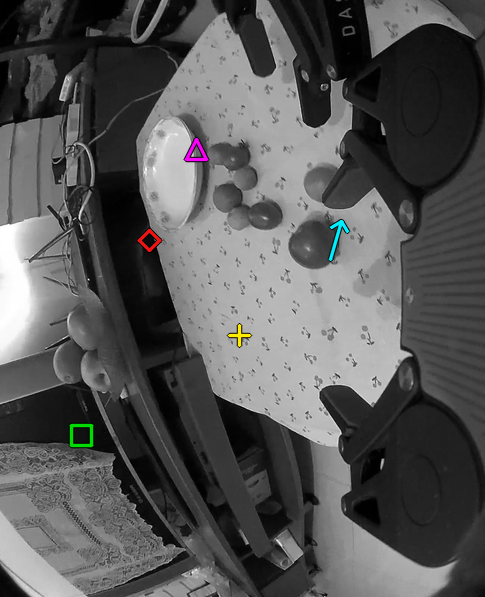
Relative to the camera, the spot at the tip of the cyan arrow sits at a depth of 22.7 centimetres.
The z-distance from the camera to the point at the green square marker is 53.9 centimetres.
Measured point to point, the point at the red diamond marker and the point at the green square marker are 52.5 centimetres apart.
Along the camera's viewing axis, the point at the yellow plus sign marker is 39.2 centimetres out.
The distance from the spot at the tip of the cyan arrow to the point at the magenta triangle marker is 21.4 centimetres.
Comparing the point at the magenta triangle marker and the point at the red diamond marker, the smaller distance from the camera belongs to the point at the magenta triangle marker.
